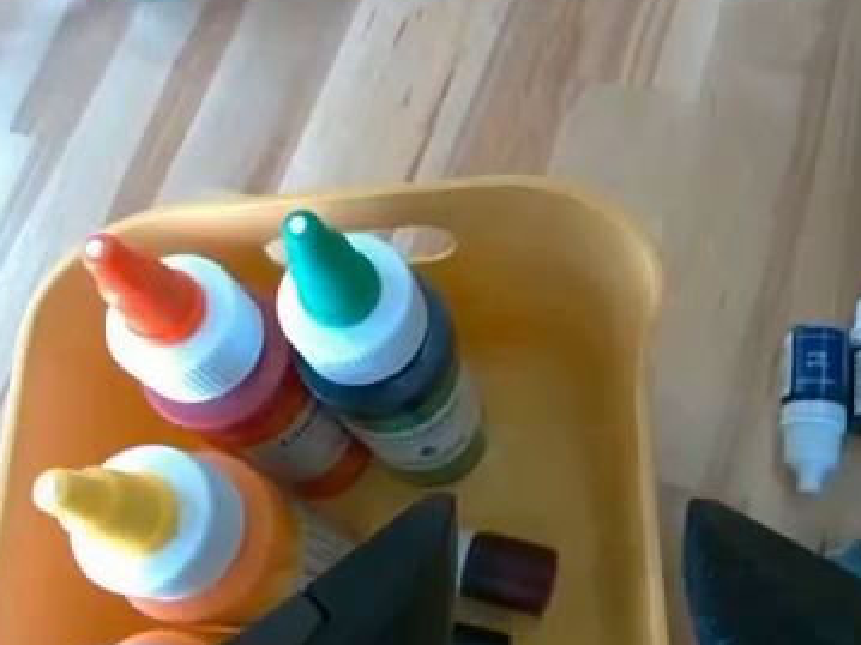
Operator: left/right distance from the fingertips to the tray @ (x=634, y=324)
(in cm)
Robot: Right by 1.8 centimeters
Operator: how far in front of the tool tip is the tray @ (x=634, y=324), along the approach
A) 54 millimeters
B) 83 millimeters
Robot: B)
